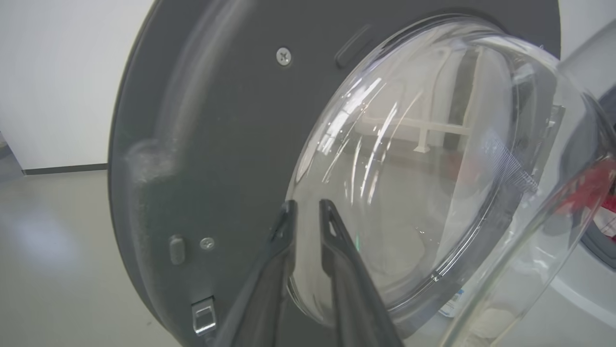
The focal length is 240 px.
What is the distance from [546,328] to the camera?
15.84 inches
